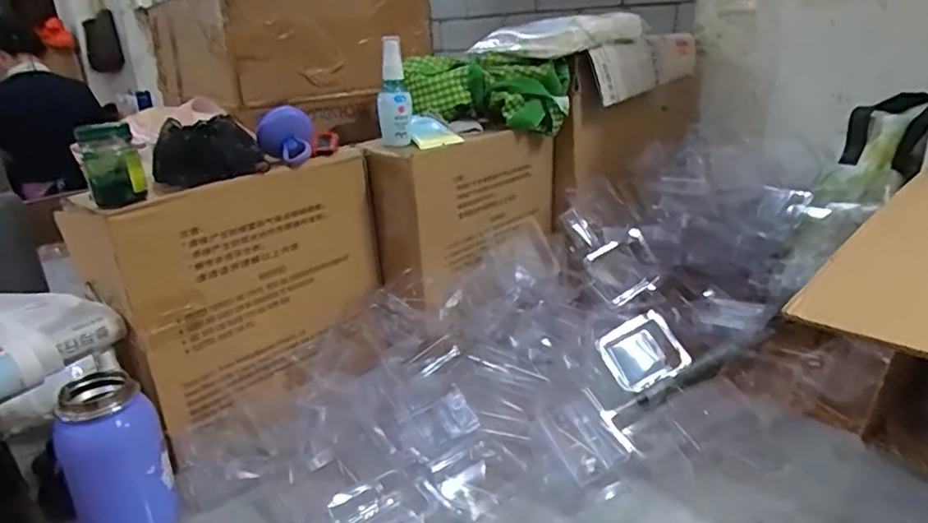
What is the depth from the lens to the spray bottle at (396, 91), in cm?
68.5
